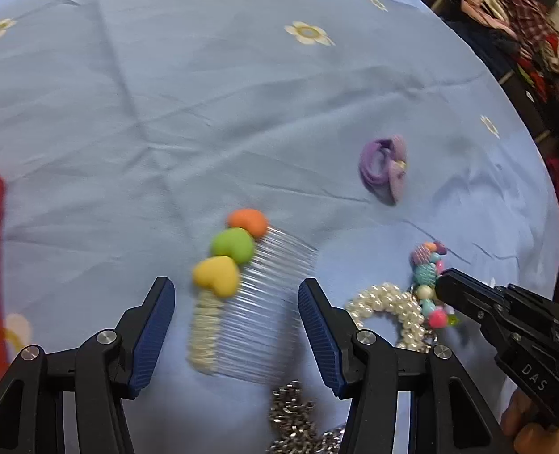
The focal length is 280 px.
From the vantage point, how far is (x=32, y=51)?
0.117m

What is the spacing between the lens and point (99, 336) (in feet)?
0.218

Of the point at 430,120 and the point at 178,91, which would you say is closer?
the point at 178,91

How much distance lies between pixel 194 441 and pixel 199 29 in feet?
0.901

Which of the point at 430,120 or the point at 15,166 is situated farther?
the point at 430,120

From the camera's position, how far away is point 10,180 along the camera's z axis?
96 millimetres

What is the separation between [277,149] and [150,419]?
160 mm

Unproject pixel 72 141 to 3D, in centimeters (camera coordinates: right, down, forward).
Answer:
(-11.4, -4.7, 11.6)

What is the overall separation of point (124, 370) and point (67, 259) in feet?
0.243

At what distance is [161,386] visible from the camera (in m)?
0.099

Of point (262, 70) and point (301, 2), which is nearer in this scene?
point (262, 70)

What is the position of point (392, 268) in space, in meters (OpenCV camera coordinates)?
(0.072, 0.026, 0.162)

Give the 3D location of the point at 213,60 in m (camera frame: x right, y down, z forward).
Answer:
(-0.044, -0.120, 0.169)

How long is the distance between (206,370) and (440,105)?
0.354 m

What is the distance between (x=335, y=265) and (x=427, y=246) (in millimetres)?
78

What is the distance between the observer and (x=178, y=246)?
12.3cm

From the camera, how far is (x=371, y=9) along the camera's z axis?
0.337 metres

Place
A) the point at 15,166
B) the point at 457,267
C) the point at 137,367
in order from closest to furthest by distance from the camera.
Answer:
the point at 137,367, the point at 15,166, the point at 457,267

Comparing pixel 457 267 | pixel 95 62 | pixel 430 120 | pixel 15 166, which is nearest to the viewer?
pixel 15 166

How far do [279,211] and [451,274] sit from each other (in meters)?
0.118

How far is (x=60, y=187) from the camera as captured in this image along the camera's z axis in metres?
0.108

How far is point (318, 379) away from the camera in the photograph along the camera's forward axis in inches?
4.88

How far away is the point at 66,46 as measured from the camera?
12.9 centimetres
